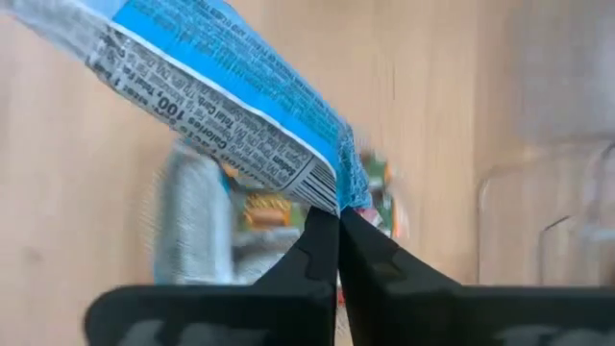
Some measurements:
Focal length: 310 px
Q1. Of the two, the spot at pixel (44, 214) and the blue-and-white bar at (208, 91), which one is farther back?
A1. The spot at pixel (44, 214)

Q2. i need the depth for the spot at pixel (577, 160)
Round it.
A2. 28 cm

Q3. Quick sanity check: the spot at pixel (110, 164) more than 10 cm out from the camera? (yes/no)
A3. Yes

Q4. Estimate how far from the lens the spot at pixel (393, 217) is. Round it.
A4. 23 cm

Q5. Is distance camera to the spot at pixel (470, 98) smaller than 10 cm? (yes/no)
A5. No

